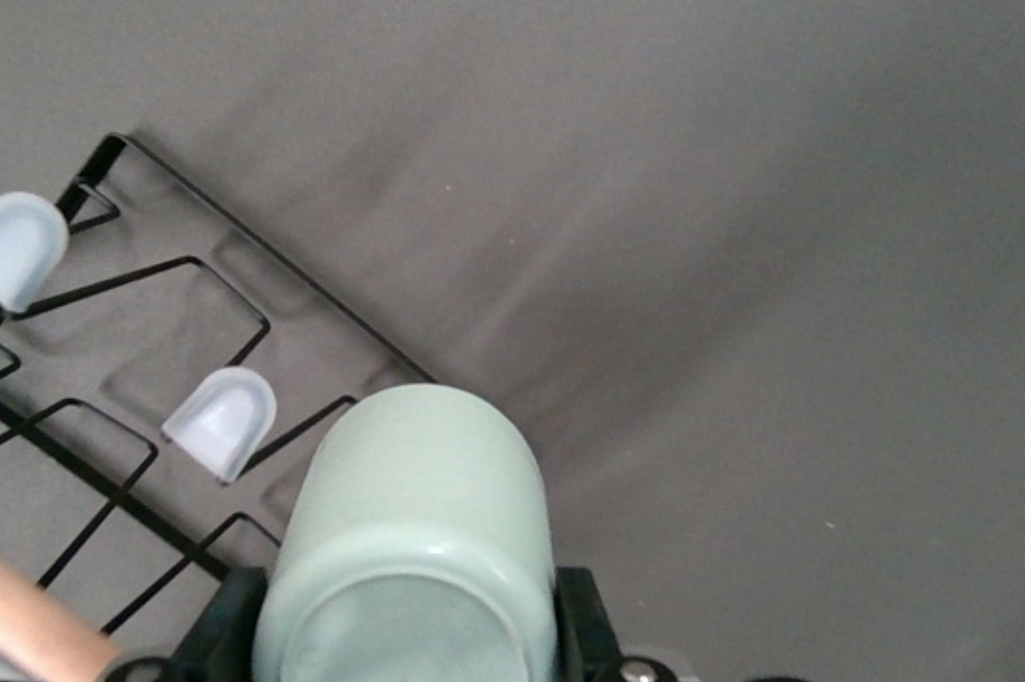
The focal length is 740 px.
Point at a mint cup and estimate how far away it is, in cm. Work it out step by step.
Position in the image: (407, 636)
Edges: (269, 596), (550, 596)
Apparent size = 550 − 269 = 281 px
Real size ≈ 5.0 cm
Distance = focal length × real size ÷ apparent size = 740 × 5.0 ÷ 281 = 13.2 cm
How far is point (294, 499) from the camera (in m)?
0.335
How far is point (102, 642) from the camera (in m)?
0.161
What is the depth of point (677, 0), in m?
0.303
